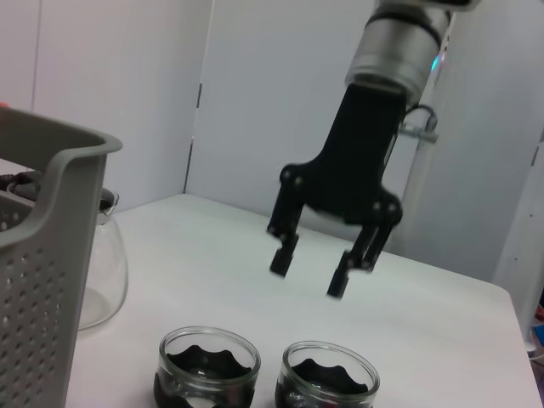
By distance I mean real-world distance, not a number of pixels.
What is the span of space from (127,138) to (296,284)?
341mm

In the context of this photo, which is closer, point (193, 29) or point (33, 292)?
point (33, 292)

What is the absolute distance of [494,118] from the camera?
0.887m

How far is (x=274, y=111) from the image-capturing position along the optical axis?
36.98 inches

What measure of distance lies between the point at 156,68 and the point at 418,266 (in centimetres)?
52.8

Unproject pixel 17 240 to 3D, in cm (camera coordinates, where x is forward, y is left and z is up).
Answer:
(24.3, 11.6, -1.5)

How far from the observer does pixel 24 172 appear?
0.489 metres

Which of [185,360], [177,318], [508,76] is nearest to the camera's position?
[185,360]

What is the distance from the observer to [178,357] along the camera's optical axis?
16.24 inches

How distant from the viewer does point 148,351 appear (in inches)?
18.27

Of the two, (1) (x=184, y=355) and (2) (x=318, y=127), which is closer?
(1) (x=184, y=355)

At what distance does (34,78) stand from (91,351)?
31.9 centimetres

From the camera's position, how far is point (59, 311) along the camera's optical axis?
1.009ft

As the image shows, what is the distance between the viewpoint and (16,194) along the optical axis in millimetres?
456

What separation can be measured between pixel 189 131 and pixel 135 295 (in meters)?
0.470

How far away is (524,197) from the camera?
0.930 m

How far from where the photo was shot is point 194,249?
0.729m

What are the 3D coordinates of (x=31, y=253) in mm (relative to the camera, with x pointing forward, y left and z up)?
(267, 120, -24)

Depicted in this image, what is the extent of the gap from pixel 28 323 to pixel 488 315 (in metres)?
0.613

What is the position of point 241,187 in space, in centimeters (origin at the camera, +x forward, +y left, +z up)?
(98.1, 4.7, 3.8)

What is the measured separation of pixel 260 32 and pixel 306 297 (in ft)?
1.669

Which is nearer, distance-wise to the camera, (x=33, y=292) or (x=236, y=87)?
(x=33, y=292)

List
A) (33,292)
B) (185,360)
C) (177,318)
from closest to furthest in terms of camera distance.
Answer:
(33,292), (185,360), (177,318)
